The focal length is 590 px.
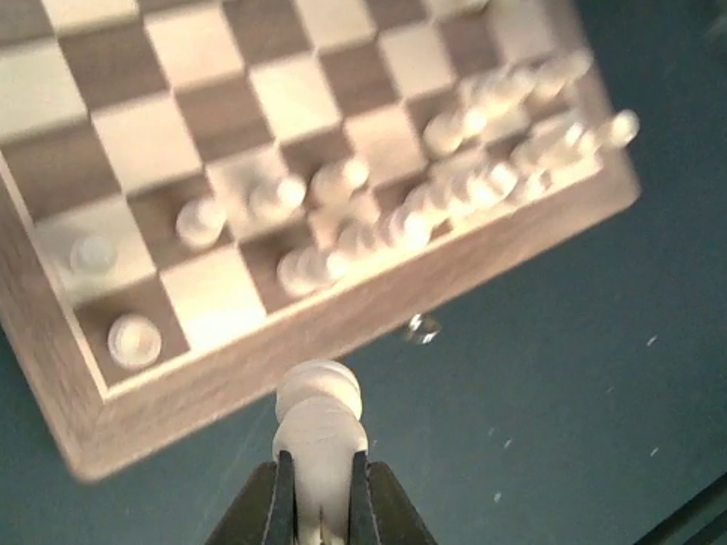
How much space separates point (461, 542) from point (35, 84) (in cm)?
25.8

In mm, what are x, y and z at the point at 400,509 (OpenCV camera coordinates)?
(4, 29, 72)

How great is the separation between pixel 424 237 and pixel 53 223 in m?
0.123

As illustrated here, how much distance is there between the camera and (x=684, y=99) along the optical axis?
0.371 m

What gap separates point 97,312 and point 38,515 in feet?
0.257

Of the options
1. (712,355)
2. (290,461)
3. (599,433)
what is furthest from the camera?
(712,355)

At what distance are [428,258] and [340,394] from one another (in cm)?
14.6

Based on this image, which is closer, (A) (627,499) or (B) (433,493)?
(B) (433,493)

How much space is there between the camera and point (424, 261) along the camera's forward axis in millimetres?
250

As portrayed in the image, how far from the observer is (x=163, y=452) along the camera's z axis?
21.9 cm

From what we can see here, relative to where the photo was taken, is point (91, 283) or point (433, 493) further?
point (433, 493)

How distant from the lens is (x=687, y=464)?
0.341 metres

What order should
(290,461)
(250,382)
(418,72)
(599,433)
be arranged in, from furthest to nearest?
1. (599,433)
2. (418,72)
3. (250,382)
4. (290,461)

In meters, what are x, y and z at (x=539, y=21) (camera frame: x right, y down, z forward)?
(0.084, -0.120, 0.291)

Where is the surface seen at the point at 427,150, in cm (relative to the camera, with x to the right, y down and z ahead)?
(2.7, -5.2, 25.6)

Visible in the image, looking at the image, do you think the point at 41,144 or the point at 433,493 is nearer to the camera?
the point at 41,144

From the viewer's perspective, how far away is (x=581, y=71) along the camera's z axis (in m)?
0.270

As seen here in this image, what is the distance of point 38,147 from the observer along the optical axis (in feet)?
0.616

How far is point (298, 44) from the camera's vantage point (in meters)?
0.234

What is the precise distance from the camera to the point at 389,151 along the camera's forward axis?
0.248 meters

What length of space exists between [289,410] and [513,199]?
196mm

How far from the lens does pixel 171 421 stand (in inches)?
7.82

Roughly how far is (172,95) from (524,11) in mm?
176
